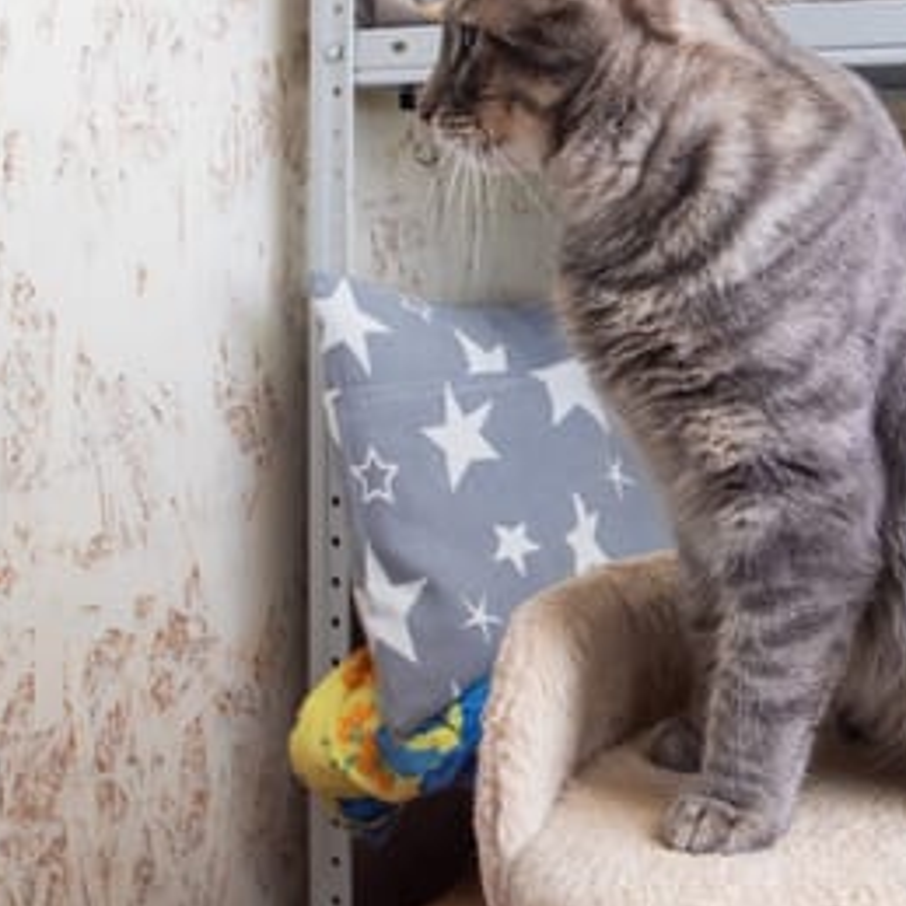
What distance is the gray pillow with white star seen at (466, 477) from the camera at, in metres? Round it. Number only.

1.9

